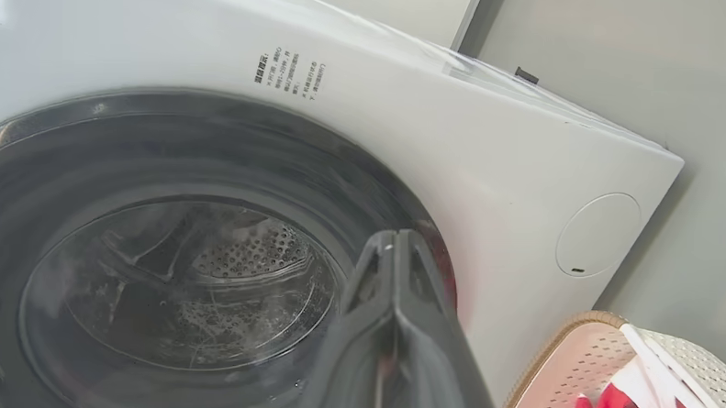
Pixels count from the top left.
Relative to the camera, is the surface at column 26, row 53 farther off than the surface at column 110, row 195? No.
Can you tell how much farther the camera is from the surface at column 278, row 381 than from the surface at column 46, row 152? Use metres. Leave out the unit. 0.186
Give me the range from the camera to the surface at column 517, row 57. Use metres. Leave out the unit. 0.950
I'd like to know the distance between the surface at column 26, row 53 and the surface at column 46, row 152. Use metres. Leave out the unit. 0.068
what is distance of the surface at column 198, row 140 to the camera
Use metres. Leave out the unit. 0.373
Give the depth of the surface at column 303, row 144 relative to the camera. Use metres. Leave out the unit. 0.383
